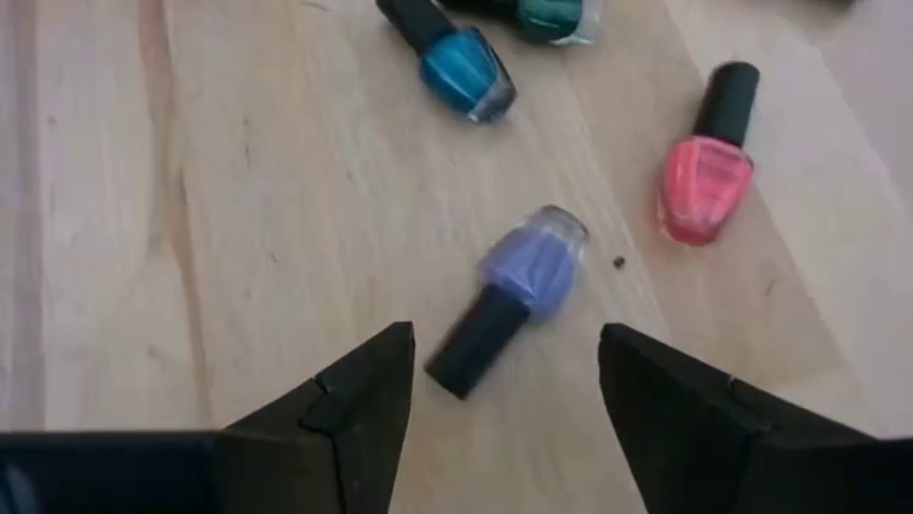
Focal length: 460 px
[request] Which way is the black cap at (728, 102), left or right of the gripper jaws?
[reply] Right
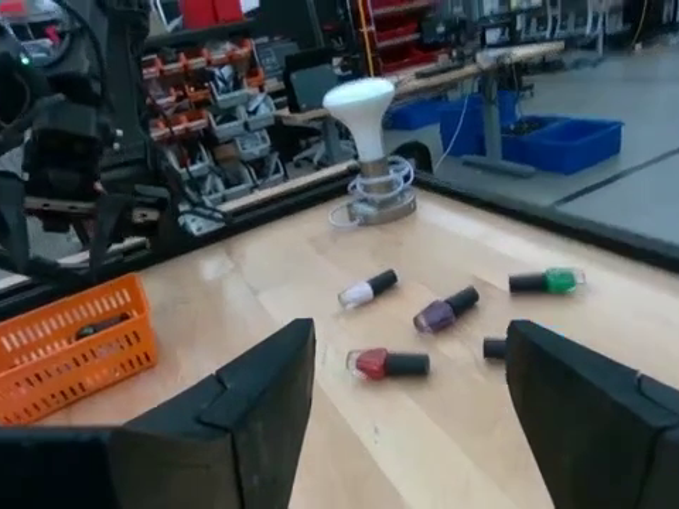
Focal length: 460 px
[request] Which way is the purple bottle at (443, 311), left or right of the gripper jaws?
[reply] Right
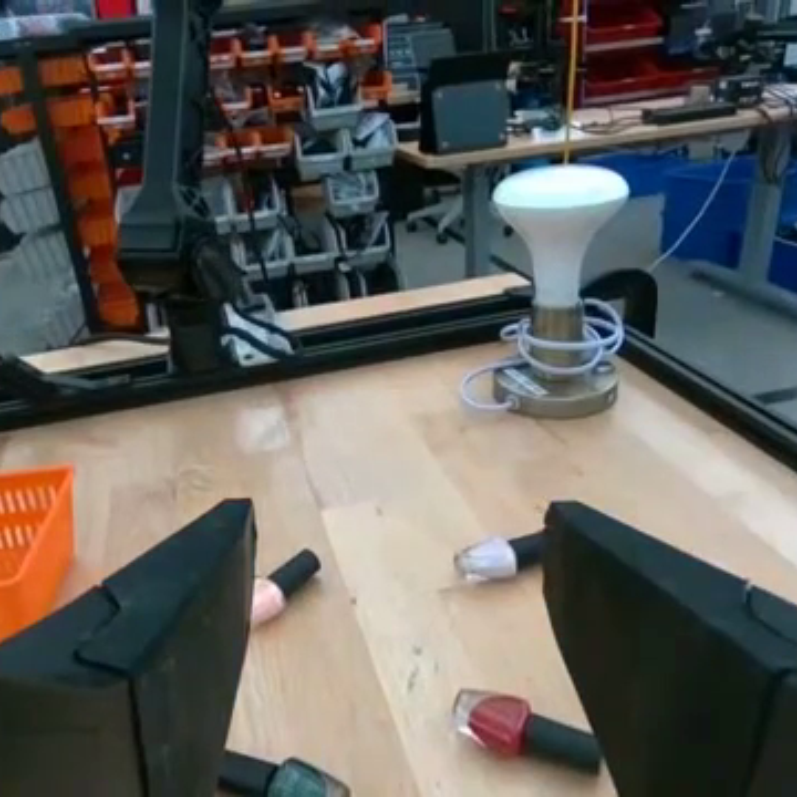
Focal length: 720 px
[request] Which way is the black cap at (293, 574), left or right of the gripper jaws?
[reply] Left
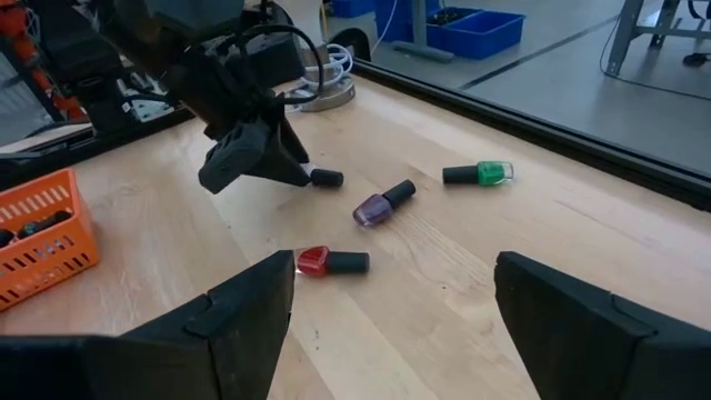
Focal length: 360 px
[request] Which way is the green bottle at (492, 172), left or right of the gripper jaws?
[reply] Right
